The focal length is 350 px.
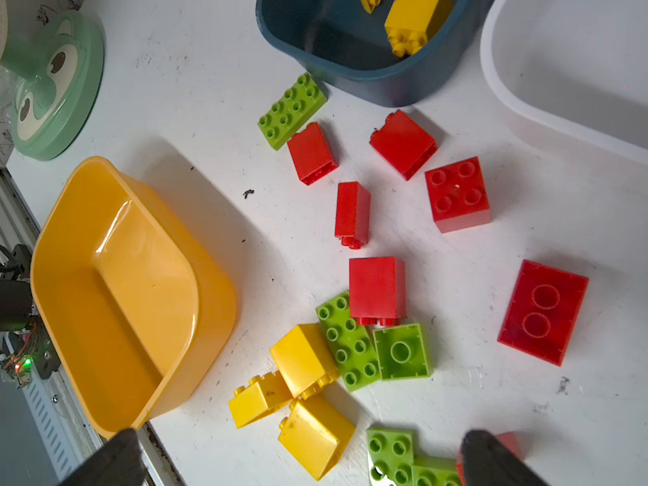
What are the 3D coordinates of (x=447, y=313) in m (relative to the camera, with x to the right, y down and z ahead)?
(0.083, 0.045, 0.251)

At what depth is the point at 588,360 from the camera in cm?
21.9

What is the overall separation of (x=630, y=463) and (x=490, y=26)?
235 mm

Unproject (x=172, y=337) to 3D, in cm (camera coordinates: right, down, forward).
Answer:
(-15.4, 8.8, 34.2)

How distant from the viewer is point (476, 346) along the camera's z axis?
0.792ft

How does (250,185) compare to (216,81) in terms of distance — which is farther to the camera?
(216,81)

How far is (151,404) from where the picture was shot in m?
0.259

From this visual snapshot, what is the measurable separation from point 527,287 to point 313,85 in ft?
0.722

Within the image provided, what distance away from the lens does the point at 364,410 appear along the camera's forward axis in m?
0.263

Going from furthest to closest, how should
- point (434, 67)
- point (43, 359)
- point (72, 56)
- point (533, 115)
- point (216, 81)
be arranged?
point (72, 56) → point (43, 359) → point (216, 81) → point (434, 67) → point (533, 115)

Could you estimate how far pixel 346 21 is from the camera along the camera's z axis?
31.8 cm

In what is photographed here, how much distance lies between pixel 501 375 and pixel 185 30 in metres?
0.452

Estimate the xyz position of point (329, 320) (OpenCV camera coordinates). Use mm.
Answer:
(3, 56, 274)

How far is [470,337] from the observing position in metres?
0.244

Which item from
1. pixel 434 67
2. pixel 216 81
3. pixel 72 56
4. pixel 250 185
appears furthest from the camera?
pixel 72 56

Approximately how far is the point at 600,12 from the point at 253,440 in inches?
14.92

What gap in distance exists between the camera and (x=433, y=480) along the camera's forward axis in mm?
221

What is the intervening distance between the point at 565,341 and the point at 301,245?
18.6 centimetres

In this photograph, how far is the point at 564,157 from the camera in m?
0.238

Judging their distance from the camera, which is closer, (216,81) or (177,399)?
(177,399)

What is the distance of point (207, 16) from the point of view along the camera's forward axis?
1.297ft

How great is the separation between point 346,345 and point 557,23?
0.250 m

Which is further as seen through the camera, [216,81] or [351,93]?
[216,81]
